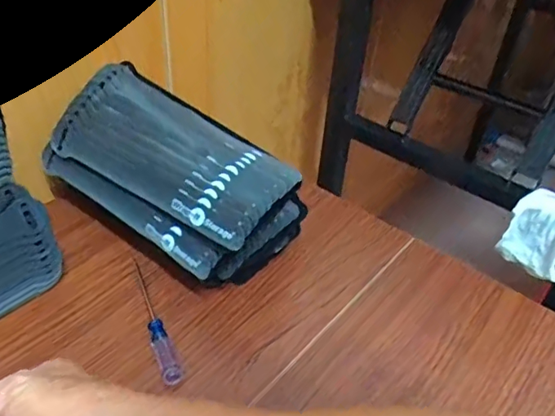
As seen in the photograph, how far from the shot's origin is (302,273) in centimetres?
44.4

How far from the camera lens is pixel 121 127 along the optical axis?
0.414 m

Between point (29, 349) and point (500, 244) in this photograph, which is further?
point (500, 244)

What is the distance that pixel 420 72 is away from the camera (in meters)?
0.661

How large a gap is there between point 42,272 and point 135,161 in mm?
109

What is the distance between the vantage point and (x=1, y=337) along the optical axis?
0.376 m

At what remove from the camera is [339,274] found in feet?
1.500

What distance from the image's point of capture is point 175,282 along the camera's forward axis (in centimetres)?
42.1

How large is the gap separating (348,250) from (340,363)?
130 millimetres

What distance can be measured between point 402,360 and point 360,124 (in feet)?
1.354

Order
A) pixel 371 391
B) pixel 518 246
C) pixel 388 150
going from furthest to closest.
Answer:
pixel 388 150
pixel 518 246
pixel 371 391

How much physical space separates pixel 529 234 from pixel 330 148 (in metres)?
0.299

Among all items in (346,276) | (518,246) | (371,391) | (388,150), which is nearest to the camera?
(371,391)

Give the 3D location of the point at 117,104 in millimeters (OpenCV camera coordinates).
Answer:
(-132, -85, 424)

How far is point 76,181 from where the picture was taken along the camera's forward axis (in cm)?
43.4

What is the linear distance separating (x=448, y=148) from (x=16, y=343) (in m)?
0.525

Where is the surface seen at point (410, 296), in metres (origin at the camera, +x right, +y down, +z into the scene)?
(0.113, 0.075, 0.434)

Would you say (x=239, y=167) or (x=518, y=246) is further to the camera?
(x=518, y=246)

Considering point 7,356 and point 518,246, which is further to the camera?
point 518,246

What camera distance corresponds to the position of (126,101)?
16.72 inches

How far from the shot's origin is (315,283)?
437 mm

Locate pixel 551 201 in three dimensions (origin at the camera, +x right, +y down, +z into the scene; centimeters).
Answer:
(30.6, -0.7, 57.1)

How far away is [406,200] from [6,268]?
0.543 metres
